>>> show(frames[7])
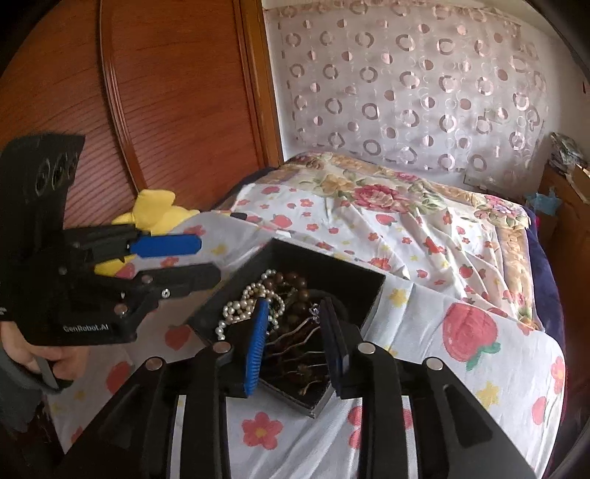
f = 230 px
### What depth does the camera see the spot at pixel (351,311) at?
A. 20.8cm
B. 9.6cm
A.

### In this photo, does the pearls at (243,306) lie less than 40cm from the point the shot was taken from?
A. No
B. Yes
B.

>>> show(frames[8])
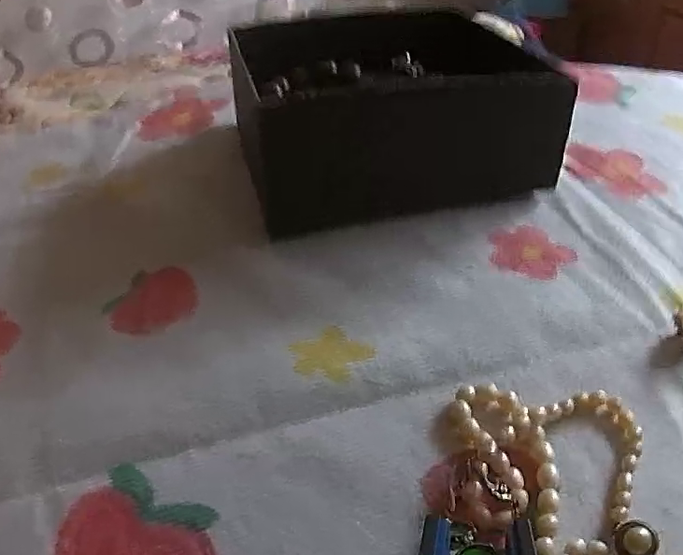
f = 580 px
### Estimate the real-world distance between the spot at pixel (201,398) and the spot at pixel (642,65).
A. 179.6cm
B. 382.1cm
A.

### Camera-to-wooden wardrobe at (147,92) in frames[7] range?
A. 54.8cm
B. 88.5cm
A.

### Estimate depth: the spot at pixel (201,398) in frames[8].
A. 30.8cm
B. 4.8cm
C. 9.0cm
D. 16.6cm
D.

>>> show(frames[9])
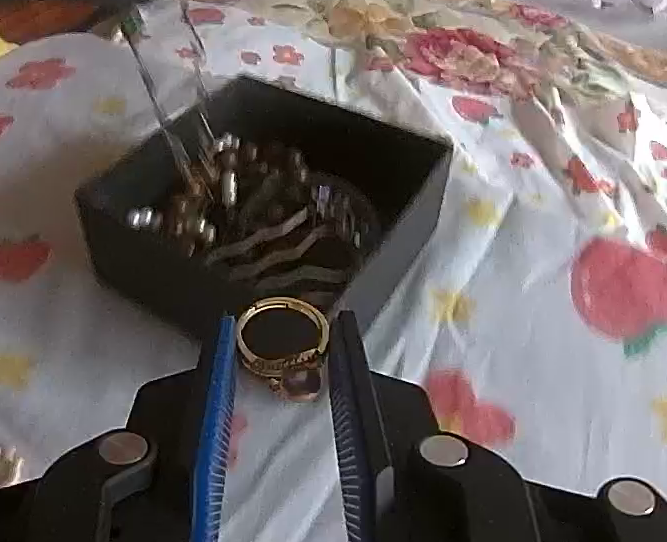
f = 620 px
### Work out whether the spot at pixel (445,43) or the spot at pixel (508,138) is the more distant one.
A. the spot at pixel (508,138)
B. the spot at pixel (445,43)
B.

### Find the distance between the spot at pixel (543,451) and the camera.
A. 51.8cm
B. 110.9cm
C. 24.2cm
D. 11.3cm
C.

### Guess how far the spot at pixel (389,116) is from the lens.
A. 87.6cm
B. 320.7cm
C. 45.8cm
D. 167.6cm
A.

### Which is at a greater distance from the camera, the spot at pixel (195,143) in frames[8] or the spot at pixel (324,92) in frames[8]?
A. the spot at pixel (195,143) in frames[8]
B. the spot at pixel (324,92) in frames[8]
A.

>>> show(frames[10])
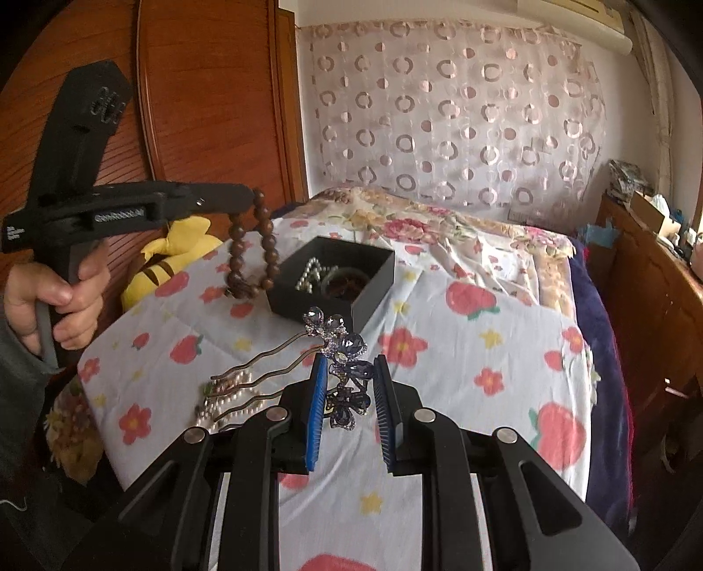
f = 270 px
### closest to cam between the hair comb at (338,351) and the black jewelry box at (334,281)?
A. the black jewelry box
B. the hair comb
B.

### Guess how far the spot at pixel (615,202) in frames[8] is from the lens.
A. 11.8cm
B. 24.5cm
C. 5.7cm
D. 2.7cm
B.

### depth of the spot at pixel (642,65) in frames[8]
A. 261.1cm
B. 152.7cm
B.

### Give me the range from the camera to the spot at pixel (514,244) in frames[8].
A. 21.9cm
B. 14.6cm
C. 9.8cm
A.

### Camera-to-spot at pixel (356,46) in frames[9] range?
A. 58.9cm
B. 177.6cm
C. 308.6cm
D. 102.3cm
D.

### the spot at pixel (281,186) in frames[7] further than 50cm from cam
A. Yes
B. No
A.

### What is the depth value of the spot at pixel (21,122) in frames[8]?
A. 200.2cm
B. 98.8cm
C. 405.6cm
B.

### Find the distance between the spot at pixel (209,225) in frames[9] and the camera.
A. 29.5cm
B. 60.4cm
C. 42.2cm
A.

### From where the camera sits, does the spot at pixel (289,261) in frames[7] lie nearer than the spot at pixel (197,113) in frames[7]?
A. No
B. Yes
B.

